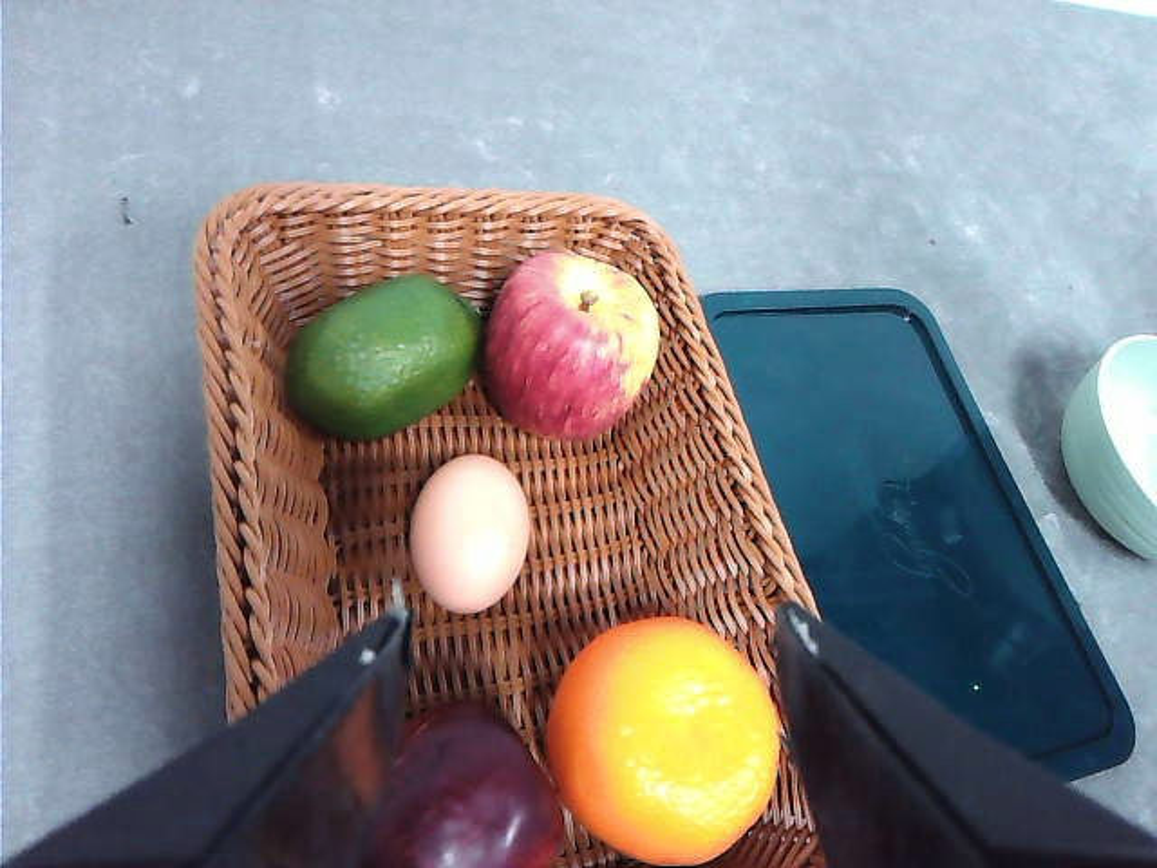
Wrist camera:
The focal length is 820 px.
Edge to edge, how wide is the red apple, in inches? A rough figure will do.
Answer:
3in
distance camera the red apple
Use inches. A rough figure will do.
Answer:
12in
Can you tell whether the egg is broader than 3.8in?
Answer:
No
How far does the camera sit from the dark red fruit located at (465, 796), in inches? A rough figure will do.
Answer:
9in
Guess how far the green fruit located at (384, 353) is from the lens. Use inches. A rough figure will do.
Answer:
12in
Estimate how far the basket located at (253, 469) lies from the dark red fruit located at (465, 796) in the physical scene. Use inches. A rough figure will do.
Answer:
5in
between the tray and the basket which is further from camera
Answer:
The tray
